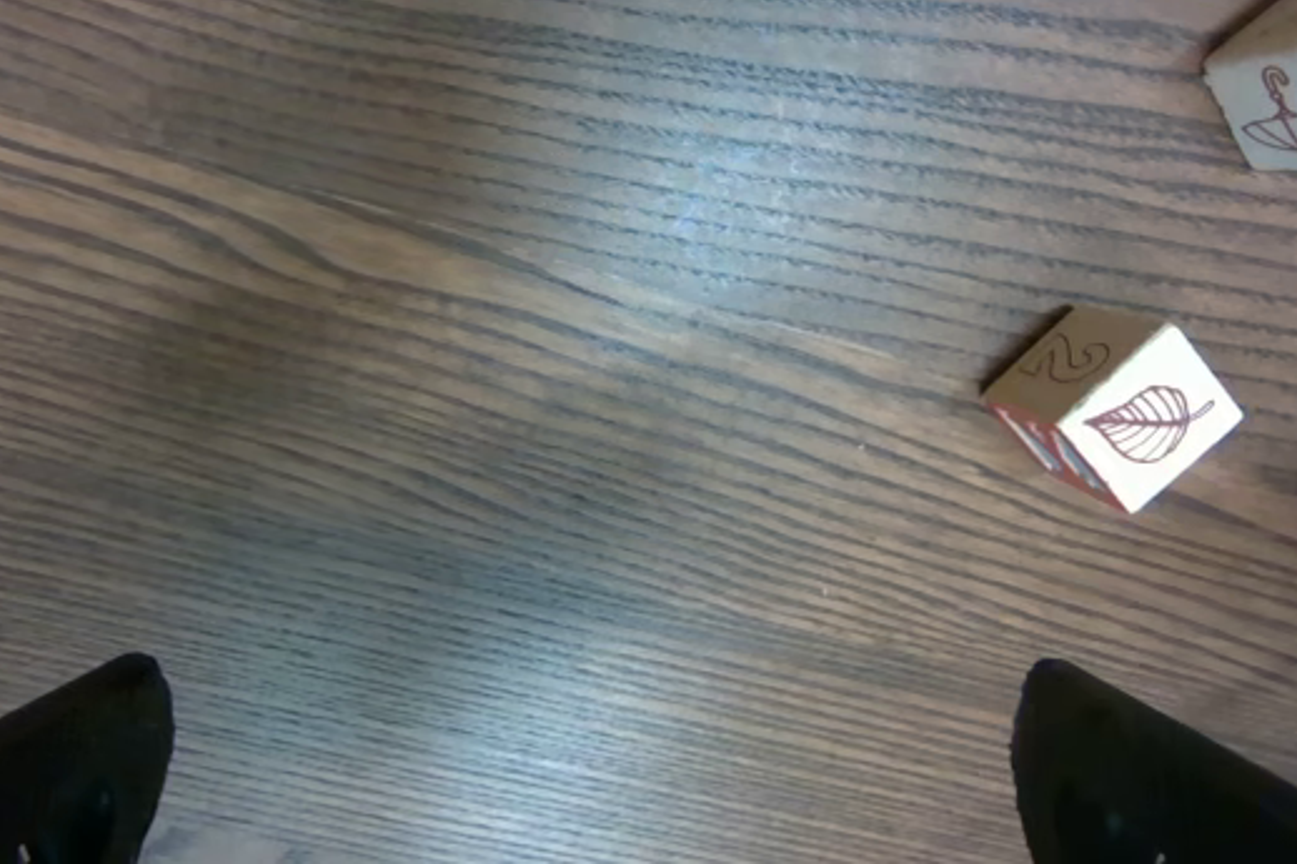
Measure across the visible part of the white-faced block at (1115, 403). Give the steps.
Actual size ≈ 3.9 cm
Opposite edges: (1049, 331), (1178, 471)
Apparent size = sqrt((1178 - 1049)^2 + (471 - 331)^2) = 190 px
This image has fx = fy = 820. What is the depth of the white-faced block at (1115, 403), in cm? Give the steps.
Depth = focal length * actual size / apparent size = 820 * 3.9 / 190 = 16.8 cm
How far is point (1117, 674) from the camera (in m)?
0.217
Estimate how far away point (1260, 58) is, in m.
0.164
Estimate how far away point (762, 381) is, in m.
0.190
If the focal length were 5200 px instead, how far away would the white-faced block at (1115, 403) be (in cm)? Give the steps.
Depth = focal length * actual size / apparent size = 5200 * 3.9 / 190 = 106.7 cm
